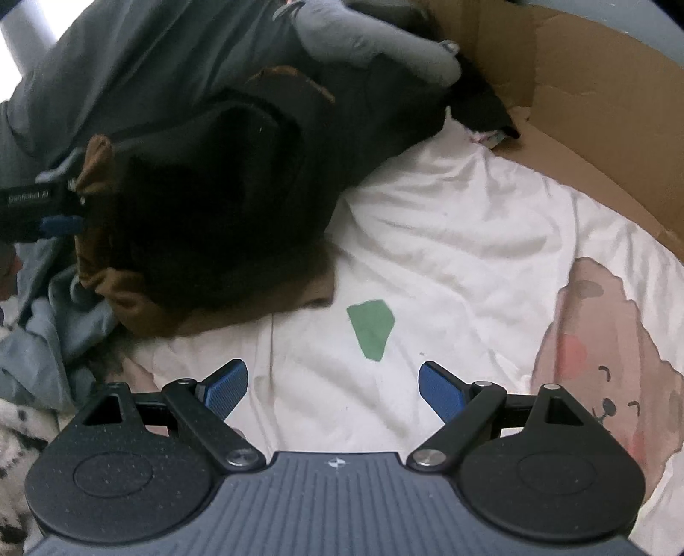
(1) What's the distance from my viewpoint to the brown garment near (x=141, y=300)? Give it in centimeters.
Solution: Somewhere near 28.3cm.
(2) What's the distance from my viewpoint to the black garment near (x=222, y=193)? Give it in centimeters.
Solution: Somewhere near 24.8cm.
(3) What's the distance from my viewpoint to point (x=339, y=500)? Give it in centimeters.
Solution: Somewhere near 4.6cm.
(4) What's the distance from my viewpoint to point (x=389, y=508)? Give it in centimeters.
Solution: Somewhere near 4.4cm.
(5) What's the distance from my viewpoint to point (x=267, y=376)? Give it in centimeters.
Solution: Somewhere near 25.5cm.
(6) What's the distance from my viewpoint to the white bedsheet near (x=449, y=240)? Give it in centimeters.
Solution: Somewhere near 28.3cm.
